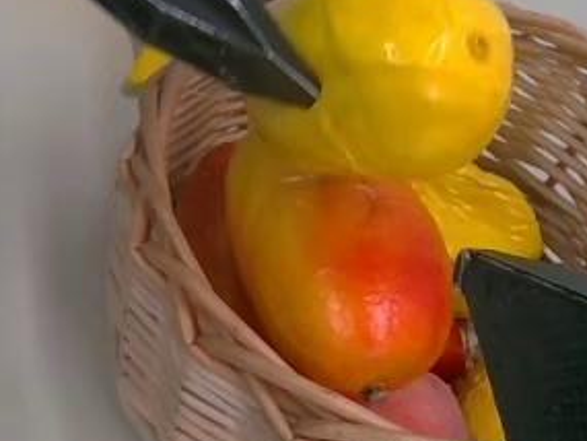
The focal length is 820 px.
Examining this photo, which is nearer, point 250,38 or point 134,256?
point 250,38

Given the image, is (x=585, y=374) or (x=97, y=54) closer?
(x=585, y=374)

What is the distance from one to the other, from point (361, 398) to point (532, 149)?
0.537 ft

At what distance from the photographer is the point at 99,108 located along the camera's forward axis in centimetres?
37.8

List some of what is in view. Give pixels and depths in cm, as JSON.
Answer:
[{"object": "yellow-orange mango", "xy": [347, 281], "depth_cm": 22.0}, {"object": "yellow lemon", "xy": [406, 64], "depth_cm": 17.8}]

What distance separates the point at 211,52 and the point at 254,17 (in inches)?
0.46

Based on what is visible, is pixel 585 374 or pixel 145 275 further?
pixel 145 275

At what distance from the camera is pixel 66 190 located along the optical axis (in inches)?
13.46

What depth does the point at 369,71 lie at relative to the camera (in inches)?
7.04

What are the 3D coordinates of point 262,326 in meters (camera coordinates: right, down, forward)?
(-0.009, 0.030, 0.233)

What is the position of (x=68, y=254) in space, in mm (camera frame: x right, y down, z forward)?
(-91, 14, 321)

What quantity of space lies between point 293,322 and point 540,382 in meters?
0.135

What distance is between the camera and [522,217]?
0.310 metres

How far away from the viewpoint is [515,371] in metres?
0.095

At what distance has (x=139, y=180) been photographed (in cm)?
23.3

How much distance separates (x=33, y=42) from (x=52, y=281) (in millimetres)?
150

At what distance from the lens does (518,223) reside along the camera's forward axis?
30.9 cm

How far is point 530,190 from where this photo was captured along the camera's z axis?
350 mm
